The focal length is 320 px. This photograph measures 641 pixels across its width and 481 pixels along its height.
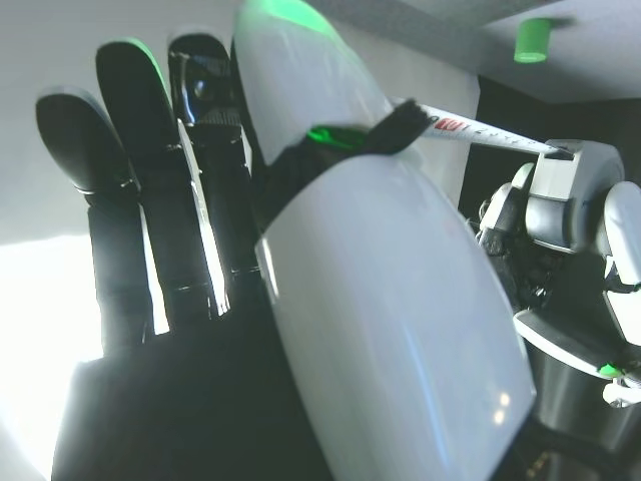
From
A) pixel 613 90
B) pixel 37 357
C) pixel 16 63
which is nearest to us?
pixel 16 63

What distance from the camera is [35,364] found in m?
0.290

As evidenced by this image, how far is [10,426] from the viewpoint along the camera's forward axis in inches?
11.89

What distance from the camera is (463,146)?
450 millimetres

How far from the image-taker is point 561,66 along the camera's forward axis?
13.92 inches

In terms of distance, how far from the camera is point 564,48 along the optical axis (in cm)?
30.9

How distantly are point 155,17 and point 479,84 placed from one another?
15.20 inches

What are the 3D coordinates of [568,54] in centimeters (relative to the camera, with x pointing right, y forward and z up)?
(26.2, 32.0, 21.6)

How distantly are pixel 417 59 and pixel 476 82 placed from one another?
0.383 ft

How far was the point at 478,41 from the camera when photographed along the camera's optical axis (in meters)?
0.309

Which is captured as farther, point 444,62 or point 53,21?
point 444,62

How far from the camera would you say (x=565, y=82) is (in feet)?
1.313

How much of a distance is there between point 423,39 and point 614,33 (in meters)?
0.173

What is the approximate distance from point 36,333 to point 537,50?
1.751 ft

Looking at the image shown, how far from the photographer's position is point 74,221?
26.1 centimetres

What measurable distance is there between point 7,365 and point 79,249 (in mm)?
134

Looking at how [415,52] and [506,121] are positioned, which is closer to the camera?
[415,52]

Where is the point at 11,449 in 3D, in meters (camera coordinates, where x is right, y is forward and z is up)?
(-0.329, 0.313, -0.203)

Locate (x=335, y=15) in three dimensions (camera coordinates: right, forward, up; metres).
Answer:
(0.012, 0.279, 0.218)

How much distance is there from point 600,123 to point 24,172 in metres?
0.742

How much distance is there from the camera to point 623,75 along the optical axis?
35.4cm

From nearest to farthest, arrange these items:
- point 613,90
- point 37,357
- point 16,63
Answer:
point 16,63 → point 37,357 → point 613,90

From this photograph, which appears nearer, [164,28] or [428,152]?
[164,28]
